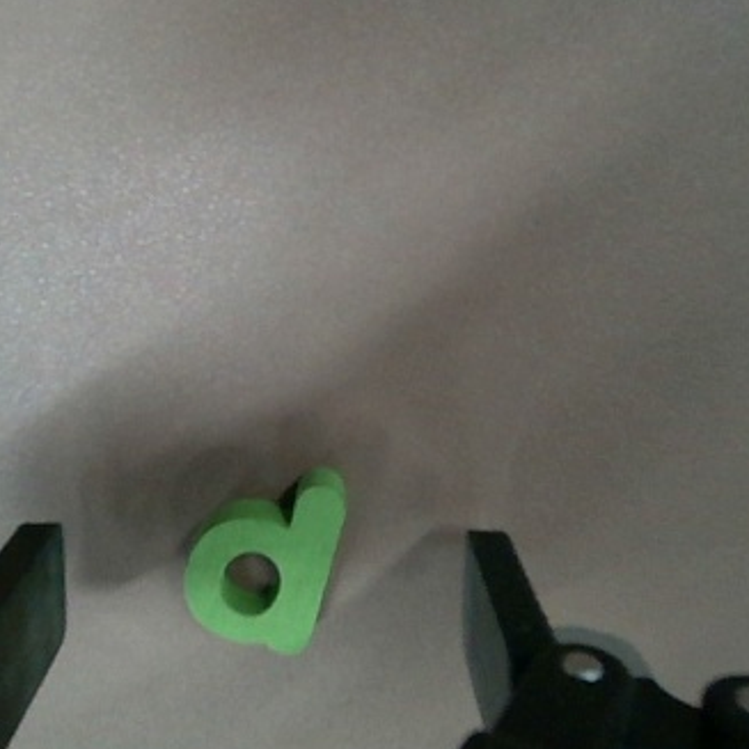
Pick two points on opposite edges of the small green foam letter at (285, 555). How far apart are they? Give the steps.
Actual size ~ 2.3 cm
Endpoints: (202, 533), (330, 568)
Size in pixels = sqrt((330 - 202)**2 + (568 - 533)**2) = 133 px
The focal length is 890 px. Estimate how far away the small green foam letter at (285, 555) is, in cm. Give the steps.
Depth = focal length * actual size / size in pixels = 890 * 2.3 / 133 = 15.4 cm
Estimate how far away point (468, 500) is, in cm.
15.5
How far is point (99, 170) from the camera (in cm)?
14.9
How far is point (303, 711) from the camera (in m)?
0.163
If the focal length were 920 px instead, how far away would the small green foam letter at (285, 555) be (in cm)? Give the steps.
Depth = focal length * actual size / size in pixels = 920 * 2.3 / 133 = 15.9 cm
